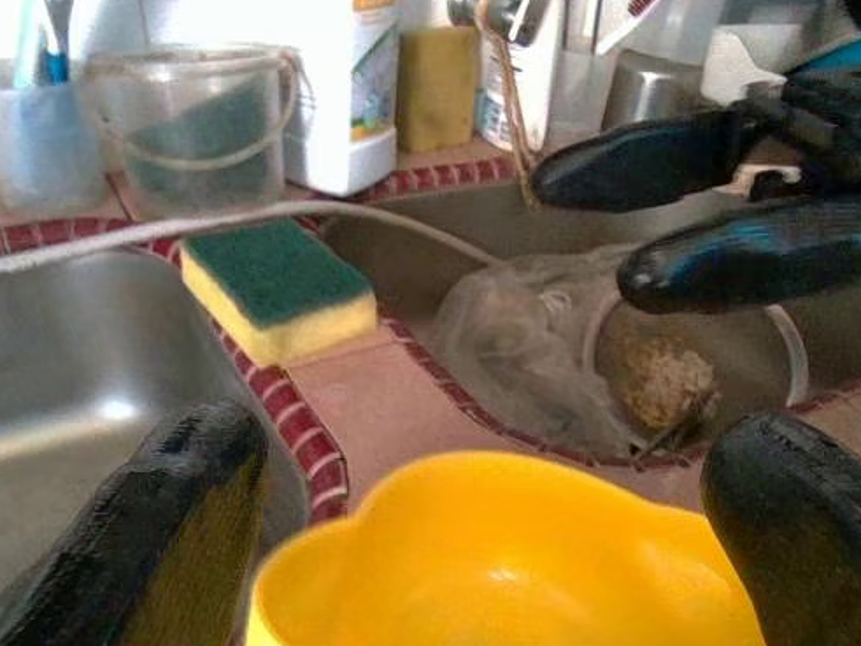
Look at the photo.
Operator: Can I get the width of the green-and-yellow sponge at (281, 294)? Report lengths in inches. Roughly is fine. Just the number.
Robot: 3
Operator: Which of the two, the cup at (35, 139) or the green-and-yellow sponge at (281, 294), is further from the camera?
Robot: cup
